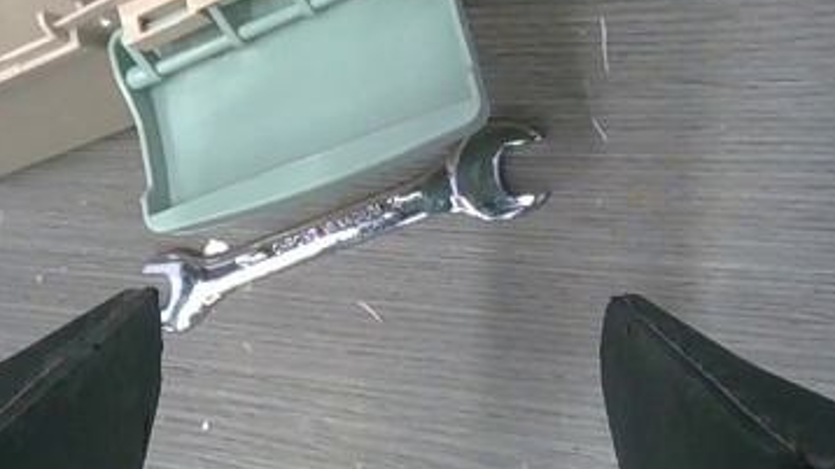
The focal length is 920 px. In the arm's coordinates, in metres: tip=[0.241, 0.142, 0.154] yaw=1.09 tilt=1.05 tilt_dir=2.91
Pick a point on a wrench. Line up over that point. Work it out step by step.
Wrench: pixel (467, 185)
Spot straight below the gripper: (570, 314)
Error right in the picture ≈ -0.031 m
Error up in the picture ≈ 0.040 m
Picture right, in the arm's axes = (cos(yaw), sin(yaw)) = (cos(1.09), sin(1.09)) = (0.462, 0.887)
Picture up, in the arm's axes = (-sin(yaw), cos(yaw)) = (-0.887, 0.462)
Move = error right × picture right + error up × picture up = -0.031 × (0.462, 0.887) + 0.040 × (-0.887, 0.462) = (-0.050, -0.009) m
Target = tip + move = (0.241, 0.142) + (-0.050, -0.009) = (0.191, 0.133) m
Distance to move = √((-0.050)² + (-0.009)²) = 0.051 m
Lined up to begin with (within 0.02 m)? 0.051 ≥ 0.02, so no
